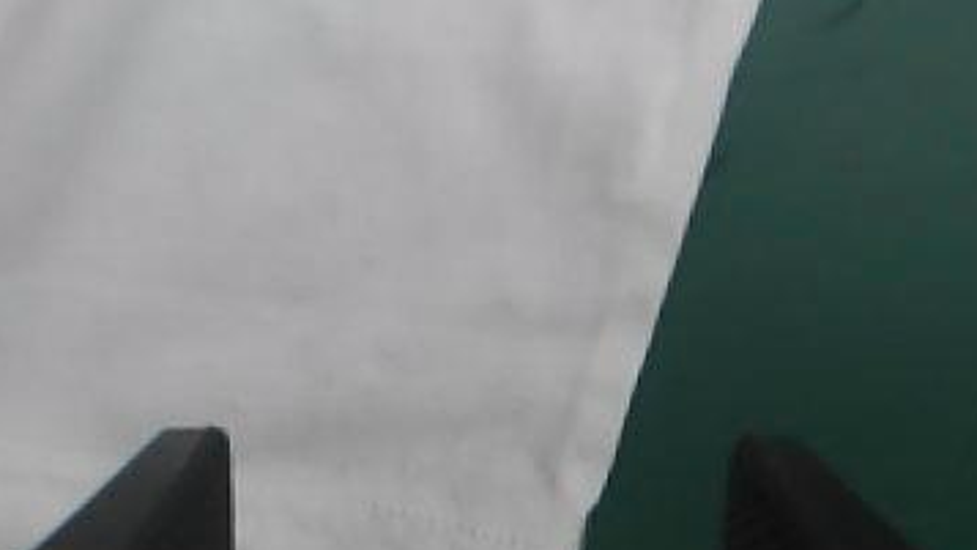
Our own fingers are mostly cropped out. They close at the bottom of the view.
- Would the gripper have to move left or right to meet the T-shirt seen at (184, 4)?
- Should be left.
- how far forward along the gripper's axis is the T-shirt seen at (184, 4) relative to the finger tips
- The T-shirt seen at (184, 4): 4.2 in.
